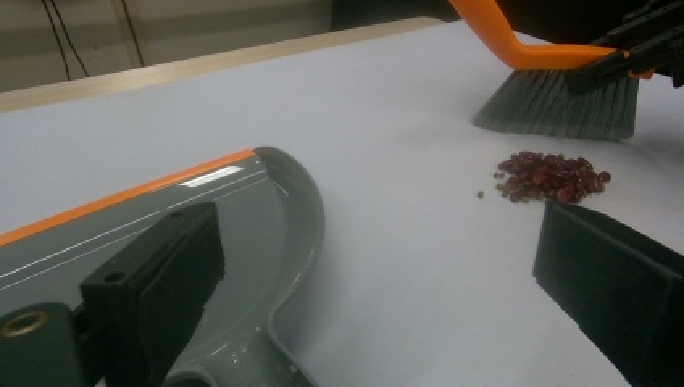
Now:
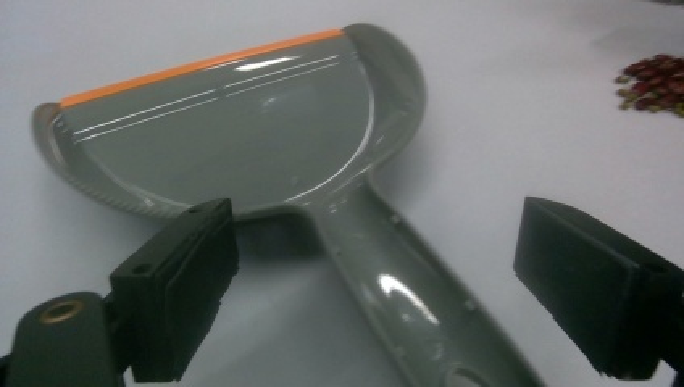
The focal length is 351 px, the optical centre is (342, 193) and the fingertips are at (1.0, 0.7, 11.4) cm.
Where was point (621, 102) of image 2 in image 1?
[499, 195]
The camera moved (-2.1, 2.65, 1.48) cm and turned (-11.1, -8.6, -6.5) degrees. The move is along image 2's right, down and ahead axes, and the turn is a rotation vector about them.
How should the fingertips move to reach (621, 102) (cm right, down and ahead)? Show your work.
Match in image 1: (499, 195)
Lens distortion: small
Without the rotation = (499, 195) rotated by (11.1, 8.6, 6.5) degrees = (573, 146)
Disparity in x = 573 - 621 = -48 px
Pixels from centre = 573 - 342 = 231 px
Depth = (focal length * move right - pixels from centre * move ahead) / disparity = (351 * (-2.1) - 231 * 1.48) / (-48) = (-737.1 - 341.88) / (-48) = -1078.98 / (-48) = 22.5 cm
Right of the camera ~ 18.1 cm
Down from the camera ~ -5.9 cm
Offset = (right, down, depth) - fingertips = (18.1, -5.9, 22.5) - (1.0, 0.7, 11.4) = (17.1, -6.6, 11.1) cm
Between the fingers? no
